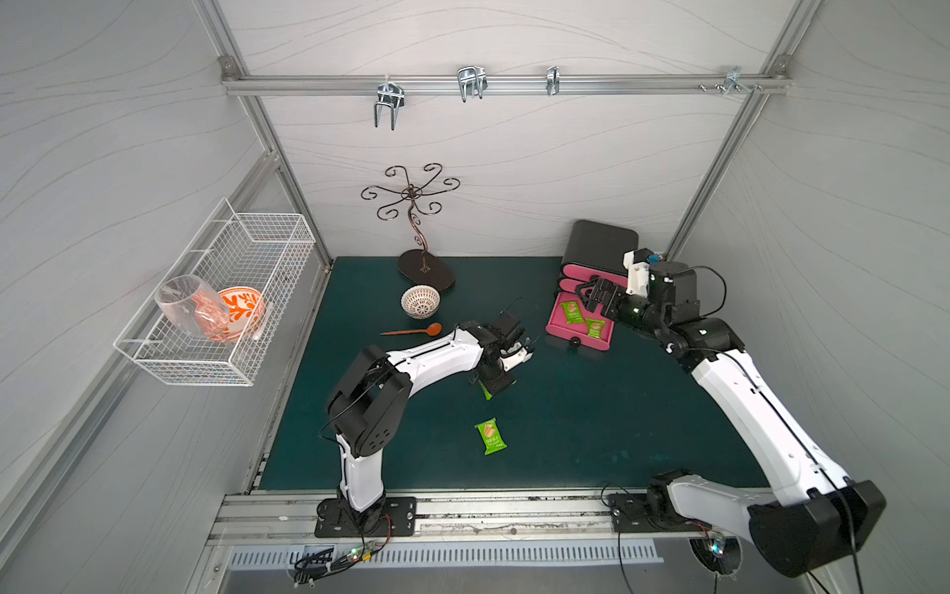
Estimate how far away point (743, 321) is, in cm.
81.3
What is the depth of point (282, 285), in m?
0.70
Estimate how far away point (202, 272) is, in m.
0.68
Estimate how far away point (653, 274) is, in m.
0.57
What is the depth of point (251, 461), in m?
0.87
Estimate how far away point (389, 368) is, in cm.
51.9
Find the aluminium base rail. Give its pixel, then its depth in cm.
(260, 520), 75.7 cm
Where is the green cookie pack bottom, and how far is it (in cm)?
(489, 431), 85.6 cm
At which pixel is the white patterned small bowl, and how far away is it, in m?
(419, 302), 1.104 m
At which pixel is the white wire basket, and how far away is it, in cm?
(213, 319), 55.8 cm
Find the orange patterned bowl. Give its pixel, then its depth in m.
(245, 307), 0.686 m
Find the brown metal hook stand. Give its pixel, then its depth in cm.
(424, 268), 119.1 cm
